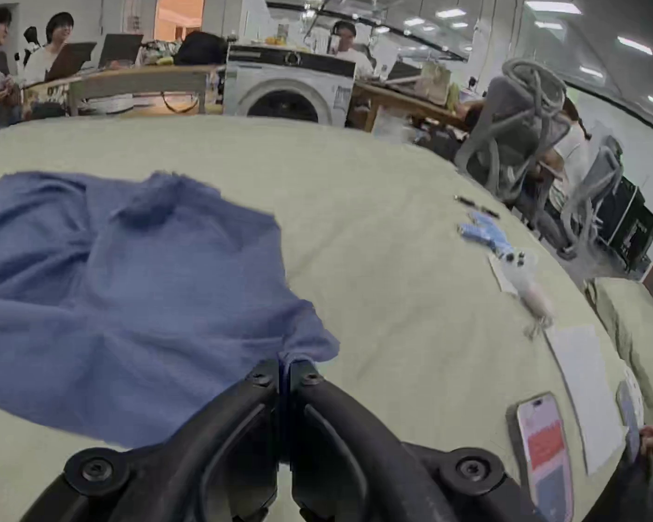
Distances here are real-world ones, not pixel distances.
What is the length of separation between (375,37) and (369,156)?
24.772 ft

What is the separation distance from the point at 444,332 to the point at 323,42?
1.333m

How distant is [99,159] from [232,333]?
0.478 m

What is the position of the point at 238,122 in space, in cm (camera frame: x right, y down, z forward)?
(-25.6, -42.0, 69.7)

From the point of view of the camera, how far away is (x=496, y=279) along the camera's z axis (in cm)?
34.0

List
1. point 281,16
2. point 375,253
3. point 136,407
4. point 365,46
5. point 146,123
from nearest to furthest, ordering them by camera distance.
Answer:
point 136,407 < point 375,253 < point 146,123 < point 365,46 < point 281,16

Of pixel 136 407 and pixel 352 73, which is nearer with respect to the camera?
pixel 136 407

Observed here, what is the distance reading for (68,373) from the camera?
98 millimetres

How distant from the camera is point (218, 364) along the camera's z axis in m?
0.145

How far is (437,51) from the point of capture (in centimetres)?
540.8

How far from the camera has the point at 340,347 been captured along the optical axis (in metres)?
0.206

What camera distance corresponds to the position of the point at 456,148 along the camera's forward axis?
1.214m

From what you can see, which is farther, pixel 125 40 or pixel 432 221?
pixel 125 40

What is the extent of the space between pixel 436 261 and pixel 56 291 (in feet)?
1.376

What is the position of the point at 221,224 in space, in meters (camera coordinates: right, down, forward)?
(-0.107, -0.038, 0.254)

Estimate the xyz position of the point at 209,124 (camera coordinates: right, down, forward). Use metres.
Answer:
(-0.324, -0.391, 0.634)

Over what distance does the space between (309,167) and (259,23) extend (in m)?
7.241

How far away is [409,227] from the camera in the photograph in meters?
0.383

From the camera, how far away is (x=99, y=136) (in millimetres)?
452

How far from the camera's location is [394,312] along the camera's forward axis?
24.9cm

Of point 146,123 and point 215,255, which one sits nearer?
point 215,255

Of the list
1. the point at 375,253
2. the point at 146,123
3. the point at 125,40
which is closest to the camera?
the point at 375,253

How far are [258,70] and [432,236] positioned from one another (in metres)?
1.056
